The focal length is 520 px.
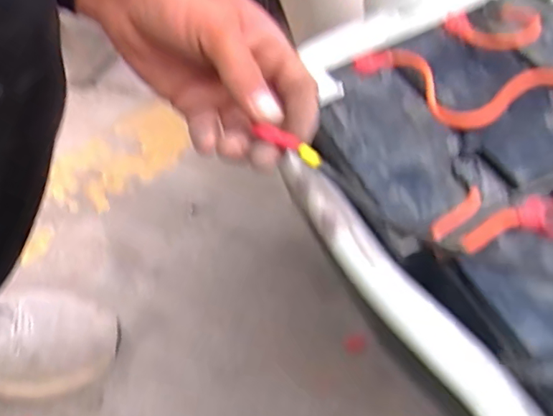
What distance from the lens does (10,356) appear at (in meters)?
0.480

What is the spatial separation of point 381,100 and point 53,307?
387mm

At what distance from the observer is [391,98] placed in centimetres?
39.1

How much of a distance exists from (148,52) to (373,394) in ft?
1.301

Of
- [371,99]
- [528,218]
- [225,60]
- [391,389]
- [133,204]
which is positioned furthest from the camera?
[133,204]

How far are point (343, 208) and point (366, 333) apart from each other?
24.9 cm

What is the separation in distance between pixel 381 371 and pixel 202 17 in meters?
0.411

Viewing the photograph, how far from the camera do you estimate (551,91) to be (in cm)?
36.2

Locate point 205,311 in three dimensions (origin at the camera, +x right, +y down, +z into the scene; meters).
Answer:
(-0.081, 0.118, 0.596)

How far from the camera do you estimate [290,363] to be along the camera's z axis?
554 millimetres

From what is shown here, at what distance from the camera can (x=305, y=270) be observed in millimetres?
615

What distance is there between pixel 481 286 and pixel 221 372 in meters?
0.335

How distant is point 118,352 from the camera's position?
0.552 m

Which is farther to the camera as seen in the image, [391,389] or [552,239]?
[391,389]

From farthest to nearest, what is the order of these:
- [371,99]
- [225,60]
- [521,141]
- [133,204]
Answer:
[133,204] → [371,99] → [521,141] → [225,60]

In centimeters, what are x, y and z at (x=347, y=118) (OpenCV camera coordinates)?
(5.2, -6.7, 38.8)

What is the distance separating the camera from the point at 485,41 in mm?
403

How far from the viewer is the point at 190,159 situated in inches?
27.50

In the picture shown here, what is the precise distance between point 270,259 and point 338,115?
0.277m

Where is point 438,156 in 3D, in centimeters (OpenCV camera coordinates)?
(10.7, -3.4, 35.3)

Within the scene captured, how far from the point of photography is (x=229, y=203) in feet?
2.174

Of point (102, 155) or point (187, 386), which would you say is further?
point (102, 155)

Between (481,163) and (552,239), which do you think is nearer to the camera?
(552,239)
